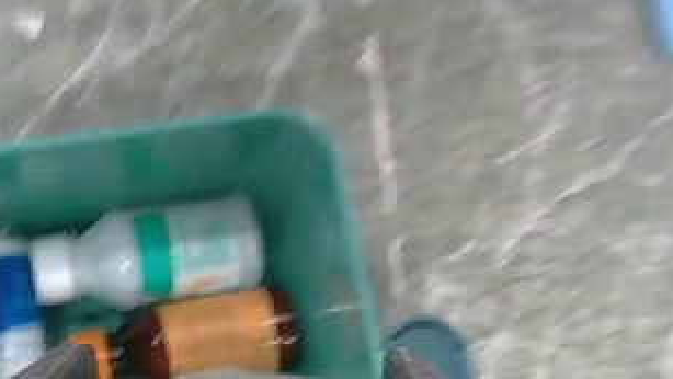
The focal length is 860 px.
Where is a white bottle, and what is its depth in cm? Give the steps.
Pixel: (139, 257)
Edges: (33, 276), (259, 236)
Size in the image = sqrt((259 - 33)^2 + (276 - 236)^2) = 230 px
Real size ≈ 10.0 cm
Depth = focal length * real size / size in the image = 860 * 10.0 / 230 = 37.4 cm
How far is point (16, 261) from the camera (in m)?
0.367
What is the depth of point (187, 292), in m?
0.382
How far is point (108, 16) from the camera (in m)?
0.439
